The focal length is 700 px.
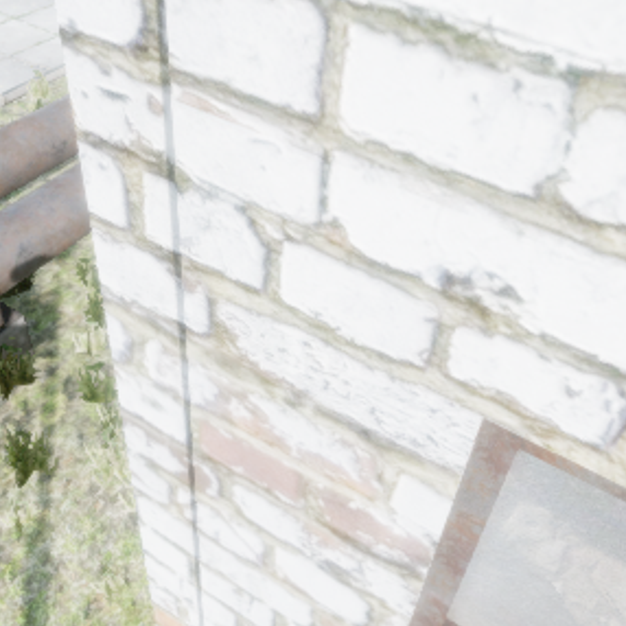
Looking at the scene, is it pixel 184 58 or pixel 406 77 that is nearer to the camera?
pixel 406 77

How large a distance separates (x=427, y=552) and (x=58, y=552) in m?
4.13

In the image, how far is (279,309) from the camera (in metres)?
1.66

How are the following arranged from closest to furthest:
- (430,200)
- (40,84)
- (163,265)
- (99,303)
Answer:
1. (430,200)
2. (163,265)
3. (99,303)
4. (40,84)

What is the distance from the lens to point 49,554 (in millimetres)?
5357

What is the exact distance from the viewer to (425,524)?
6.17ft

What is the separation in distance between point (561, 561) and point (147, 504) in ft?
9.47

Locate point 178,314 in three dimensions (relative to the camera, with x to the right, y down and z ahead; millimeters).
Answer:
(-352, -10, 1895)

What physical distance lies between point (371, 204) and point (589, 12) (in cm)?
54

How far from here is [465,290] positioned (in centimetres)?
132

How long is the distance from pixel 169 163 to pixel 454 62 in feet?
2.42

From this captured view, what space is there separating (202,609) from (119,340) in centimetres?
153

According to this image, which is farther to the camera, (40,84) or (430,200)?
(40,84)

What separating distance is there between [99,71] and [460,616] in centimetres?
192

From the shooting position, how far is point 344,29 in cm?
111

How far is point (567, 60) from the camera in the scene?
95 centimetres

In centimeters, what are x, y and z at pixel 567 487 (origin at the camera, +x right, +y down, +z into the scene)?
(166, 109, 464)

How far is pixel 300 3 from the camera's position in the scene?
1.12m

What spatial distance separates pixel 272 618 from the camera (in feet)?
9.22

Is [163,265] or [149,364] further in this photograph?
[149,364]

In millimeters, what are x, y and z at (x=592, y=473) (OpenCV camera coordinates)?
(590, 327, 1505)

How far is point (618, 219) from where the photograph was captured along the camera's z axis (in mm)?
1068

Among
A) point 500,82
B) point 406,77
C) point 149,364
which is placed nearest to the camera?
point 500,82
